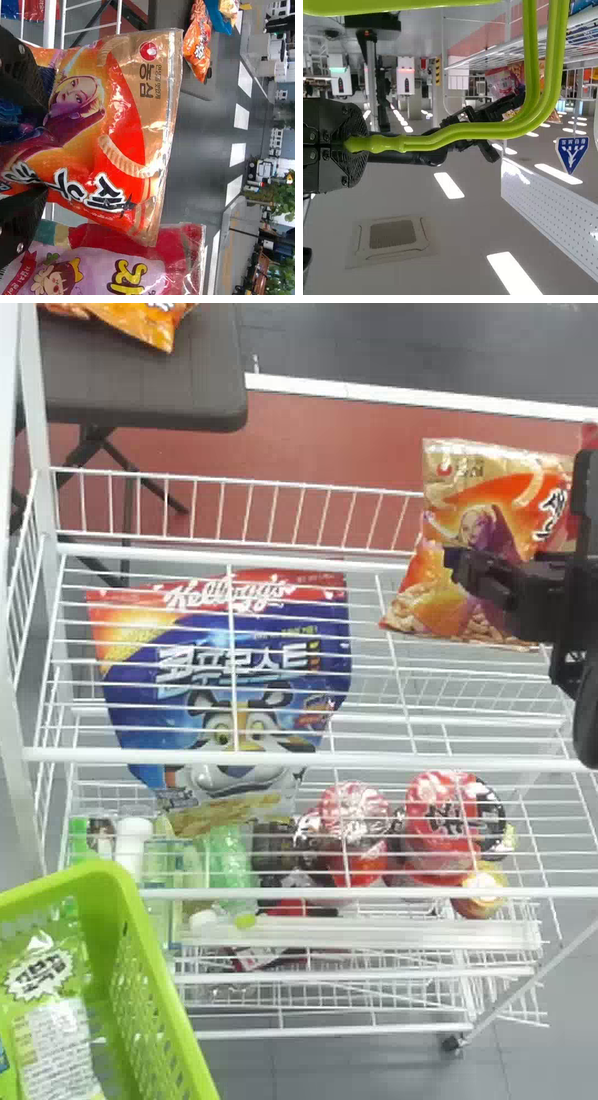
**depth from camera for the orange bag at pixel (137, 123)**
Roughly 5.8 inches.

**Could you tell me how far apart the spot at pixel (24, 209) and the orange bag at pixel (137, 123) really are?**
Somewhere around 3.1 inches.

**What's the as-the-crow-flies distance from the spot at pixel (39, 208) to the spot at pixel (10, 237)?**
1.0 inches

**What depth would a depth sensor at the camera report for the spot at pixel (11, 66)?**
Around 4.6 inches.

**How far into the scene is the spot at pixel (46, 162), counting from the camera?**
Close to 5.6 inches.

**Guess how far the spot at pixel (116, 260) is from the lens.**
Somewhere near 7.5 inches.

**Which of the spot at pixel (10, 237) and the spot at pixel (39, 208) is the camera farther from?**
The spot at pixel (39, 208) is more distant.

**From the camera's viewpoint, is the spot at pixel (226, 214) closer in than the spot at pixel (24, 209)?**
Nope

